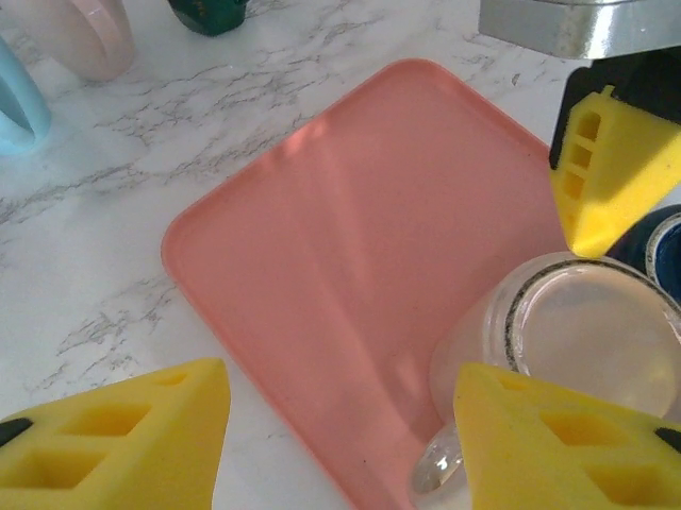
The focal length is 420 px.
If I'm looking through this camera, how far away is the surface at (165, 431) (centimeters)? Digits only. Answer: 6.4
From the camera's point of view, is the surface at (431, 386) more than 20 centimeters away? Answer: yes
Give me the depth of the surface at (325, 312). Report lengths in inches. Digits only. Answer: 10.9
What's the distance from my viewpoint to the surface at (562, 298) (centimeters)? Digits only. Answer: 16.2
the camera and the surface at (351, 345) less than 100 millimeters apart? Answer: no
